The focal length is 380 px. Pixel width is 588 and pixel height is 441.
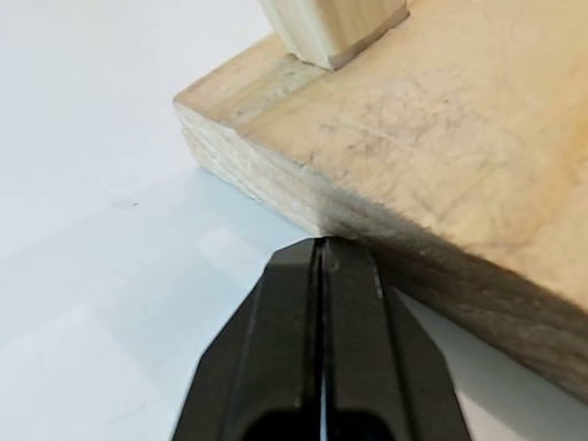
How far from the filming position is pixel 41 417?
0.087 metres

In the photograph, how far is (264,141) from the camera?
0.310ft

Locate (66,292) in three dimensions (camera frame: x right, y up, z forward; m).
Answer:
(-0.062, -0.020, 0.107)

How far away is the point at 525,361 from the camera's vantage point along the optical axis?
0.076 metres

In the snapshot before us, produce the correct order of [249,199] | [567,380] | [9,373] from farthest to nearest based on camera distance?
[249,199] → [9,373] → [567,380]

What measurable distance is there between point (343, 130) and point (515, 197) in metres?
0.039

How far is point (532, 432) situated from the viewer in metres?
0.070

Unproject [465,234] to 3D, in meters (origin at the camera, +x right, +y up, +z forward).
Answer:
(0.031, -0.003, 0.066)

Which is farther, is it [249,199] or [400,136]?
[249,199]

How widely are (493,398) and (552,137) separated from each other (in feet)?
0.178

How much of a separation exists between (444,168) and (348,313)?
35mm

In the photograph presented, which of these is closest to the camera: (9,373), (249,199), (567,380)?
(567,380)

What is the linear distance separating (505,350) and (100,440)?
87mm

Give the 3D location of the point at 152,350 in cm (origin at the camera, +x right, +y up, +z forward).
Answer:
(-3.4, -3.1, 9.2)

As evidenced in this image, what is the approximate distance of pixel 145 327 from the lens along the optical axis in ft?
0.316

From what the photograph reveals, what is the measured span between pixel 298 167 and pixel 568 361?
0.216 ft

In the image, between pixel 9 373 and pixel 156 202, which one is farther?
pixel 156 202

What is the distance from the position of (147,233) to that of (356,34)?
86mm

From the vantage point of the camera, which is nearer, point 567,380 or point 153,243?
point 567,380

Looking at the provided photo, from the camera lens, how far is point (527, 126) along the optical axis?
3.01 inches

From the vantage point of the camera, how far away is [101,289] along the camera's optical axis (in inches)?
4.15

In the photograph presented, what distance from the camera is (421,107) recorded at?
86mm

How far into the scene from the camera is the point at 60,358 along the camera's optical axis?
9.5 cm
